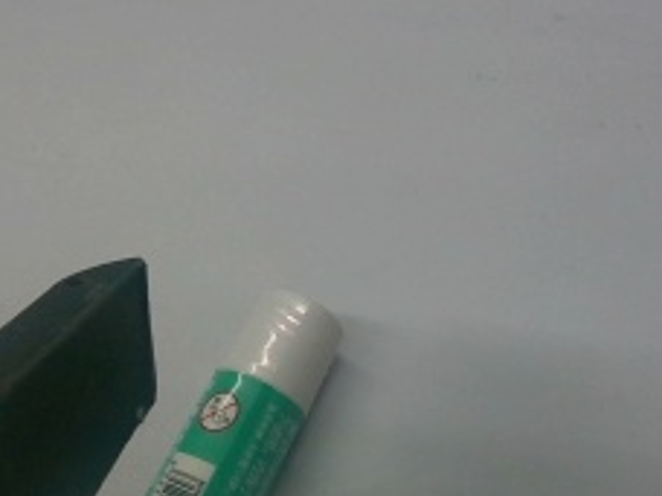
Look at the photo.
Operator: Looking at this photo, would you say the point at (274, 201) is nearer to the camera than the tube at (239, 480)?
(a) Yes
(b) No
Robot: b
